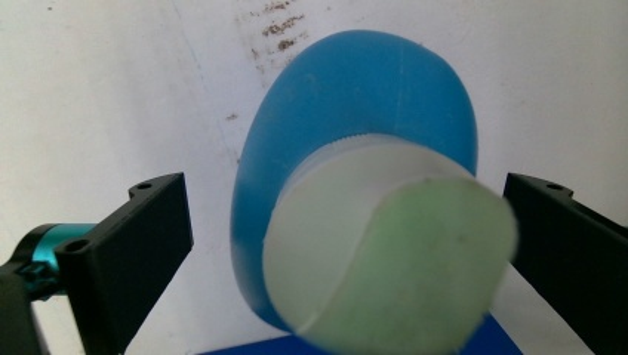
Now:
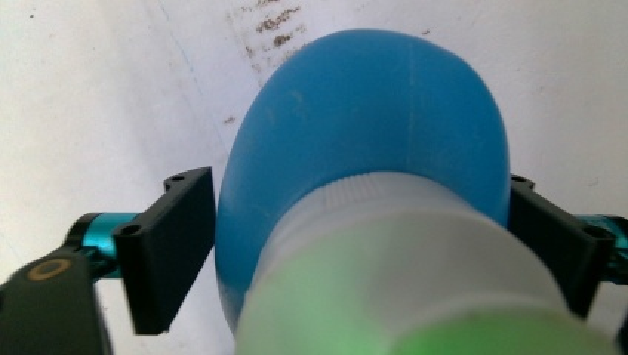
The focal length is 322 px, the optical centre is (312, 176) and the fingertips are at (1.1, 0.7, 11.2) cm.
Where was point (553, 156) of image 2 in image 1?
[532, 165]
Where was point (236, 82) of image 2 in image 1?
[240, 81]
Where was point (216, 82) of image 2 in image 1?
[222, 80]
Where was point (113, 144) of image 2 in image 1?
[119, 133]
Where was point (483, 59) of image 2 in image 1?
[470, 73]
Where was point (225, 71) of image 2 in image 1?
[231, 70]
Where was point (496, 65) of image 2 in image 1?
[482, 79]
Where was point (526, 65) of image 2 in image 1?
[510, 81]
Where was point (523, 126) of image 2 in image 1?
[505, 137]
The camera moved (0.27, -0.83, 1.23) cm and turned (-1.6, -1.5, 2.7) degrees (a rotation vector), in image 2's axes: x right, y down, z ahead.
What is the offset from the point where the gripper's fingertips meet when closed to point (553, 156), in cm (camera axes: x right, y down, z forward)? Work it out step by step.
Match in image 1: (532, 165)
Lens distortion: small
Corrected for the turn = (532, 165) rotated by (1.6, 1.5, -2.7) degrees = (544, 145)
Disparity in y = 145 − 156 = -11 px
Pixels from centre = 145 − 176 = -31 px
Depth = (focal length × move down − pixels from centre × move ahead) ÷ disparity = (322 × (-0.83) − (-31) × 1.23) ÷ (-11) = (-267.26 − (-38.13)) ÷ (-11) = -229.13 ÷ (-11) = 20.8 cm
Right of the camera ≈ 15.8 cm
Down from the camera ≈ -1.4 cm
Offset = (right, down, depth) − fingertips = (15.8, -1.4, 20.8) − (1.1, 0.7, 11.2) = (14.7, -2.1, 9.6) cm
Is that point where the fingertips would close? no
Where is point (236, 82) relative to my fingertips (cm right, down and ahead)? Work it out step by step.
Match in image 1: (240, 81)
Lens distortion: small
Corrected for the turn = (240, 81) rotated by (1.6, 1.5, -2.7) degrees = (244, 75)
Disparity in x = 244 − 236 = 8 px, too small to triangulate
Depth by eye ≈ 20.5 cm
Right of the camera = (x − centre x) × depth ÷ focal length = (236 − 312) × 20.5 ÷ 322 = -4.8 cm
Down from the camera = (y − centre y) × depth ÷ focal length = (82 − 176) × 20.5 ÷ 322 = -6.0 cm
Offset = (right, down, depth) − fingertips = (-4.8, -6.0, 20.5) − (1.1, 0.7, 11.2) = (-5.9, -6.7, 9.3) cm
Is that point where the fingertips would close? no
